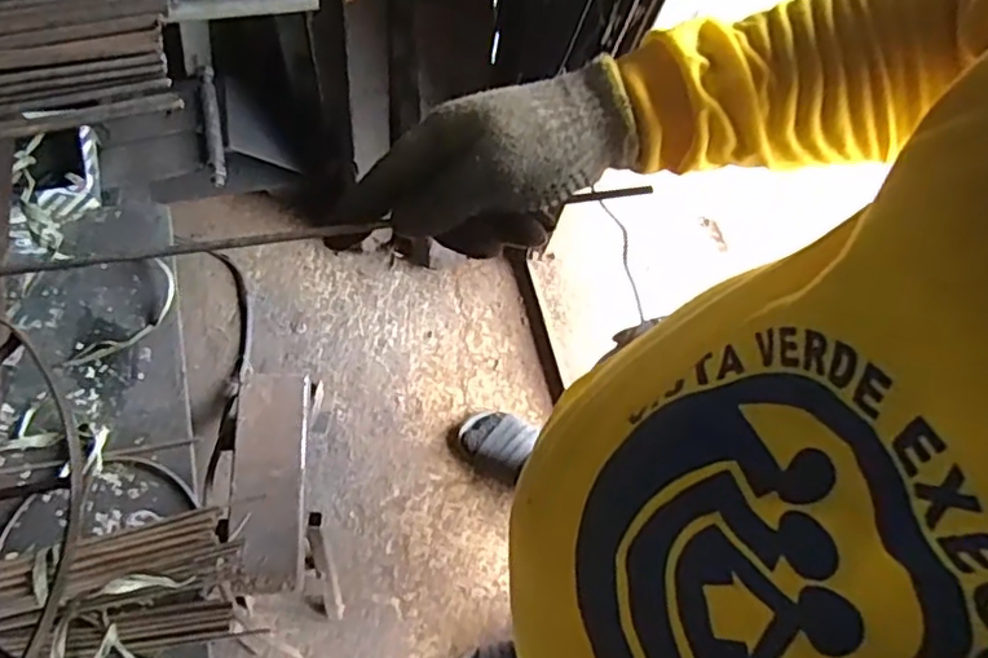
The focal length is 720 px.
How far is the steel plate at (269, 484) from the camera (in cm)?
99.3
